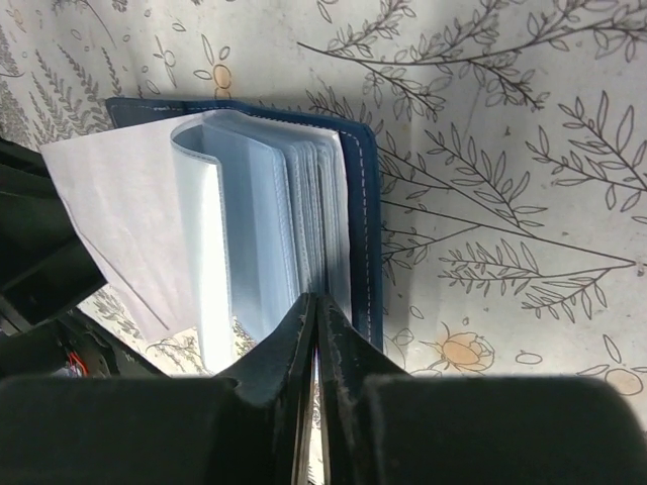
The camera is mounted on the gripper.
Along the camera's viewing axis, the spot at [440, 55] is 119 mm out.
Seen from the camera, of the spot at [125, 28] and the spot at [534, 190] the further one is the spot at [125, 28].
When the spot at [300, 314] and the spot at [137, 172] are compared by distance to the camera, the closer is the spot at [300, 314].
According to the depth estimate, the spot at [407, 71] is 126 mm from the camera.
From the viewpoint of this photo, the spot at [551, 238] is 121 mm away.
